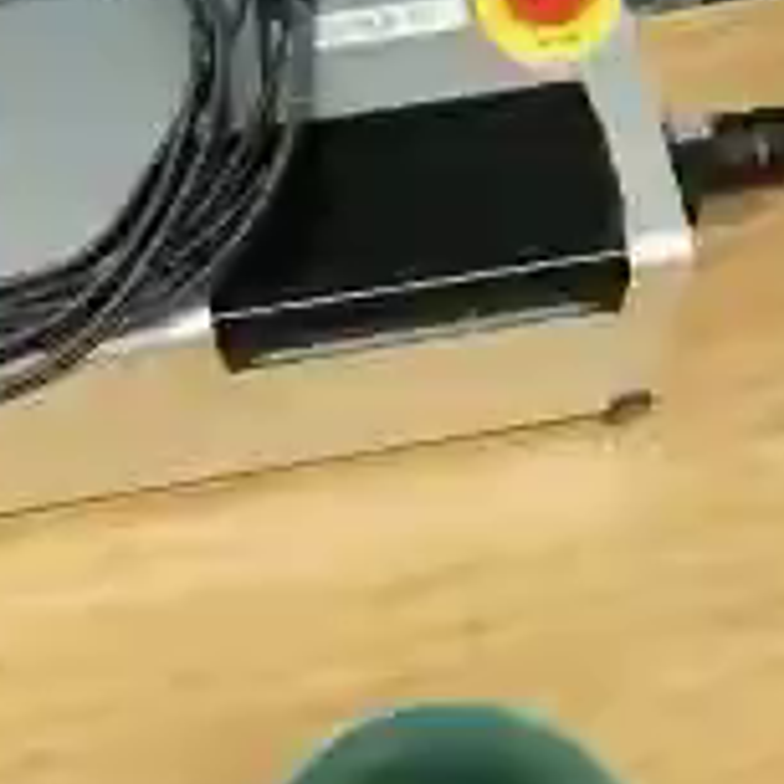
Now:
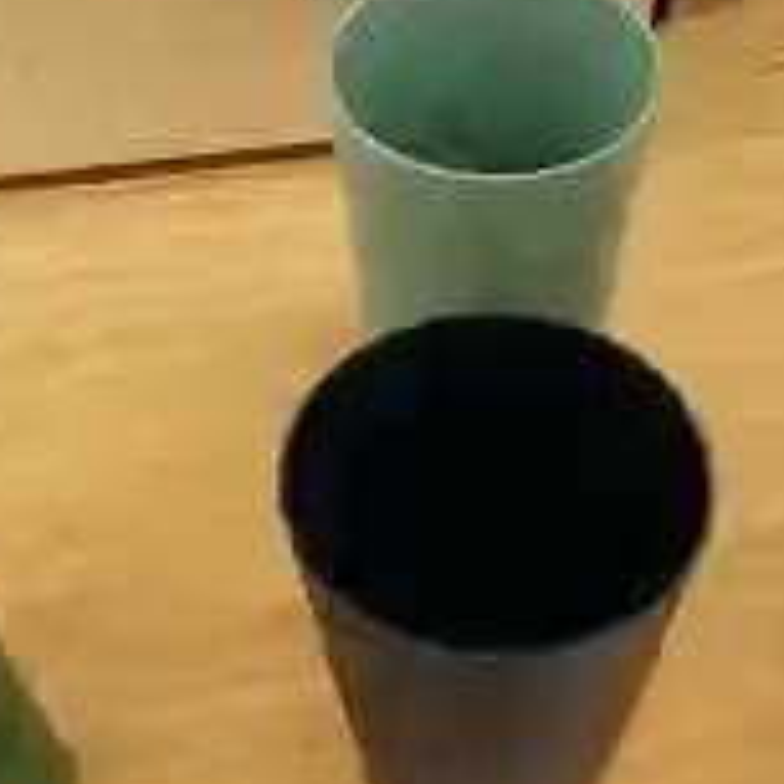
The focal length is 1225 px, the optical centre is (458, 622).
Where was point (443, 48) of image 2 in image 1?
[384, 747]
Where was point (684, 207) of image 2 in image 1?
[699, 552]
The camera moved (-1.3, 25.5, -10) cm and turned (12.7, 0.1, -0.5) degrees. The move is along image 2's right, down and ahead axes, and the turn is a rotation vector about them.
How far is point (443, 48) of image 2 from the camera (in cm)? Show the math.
Match in image 1: (384, 747)
Lens distortion: small
With the camera's turn undone = (384, 747) rotated by (-12.7, -0.1, 0.5) degrees = (376, 1032)
Shift in y = 1032 - 48 = 984 px
Pixels from centre = 1032 - 622 = 410 px
Depth = (focal length · move down - pixels from centre · move ahead) / shift = (1225 · 25.5 - 410 · (-10)) / 984 = (31237.5 - (-4100)) / 984 = 35337.5 / 984 = 35.9 cm
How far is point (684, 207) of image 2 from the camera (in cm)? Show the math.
Match in image 1: (699, 552)
Lens distortion: small
With the camera's turn undone = (699, 552) rotated by (-12.7, -0.1, 0.5) degrees = (699, 828)
Shift in y = 828 - 207 = 621 px
Pixels from centre = 828 - 622 = 206 px
Depth = (focal length · move down - pixels from centre · move ahead) / shift = (1225 · 25.5 - 206 · (-10)) / 621 = (31237.5 - (-2060)) / 621 = 33297.5 / 621 = 53.6 cm
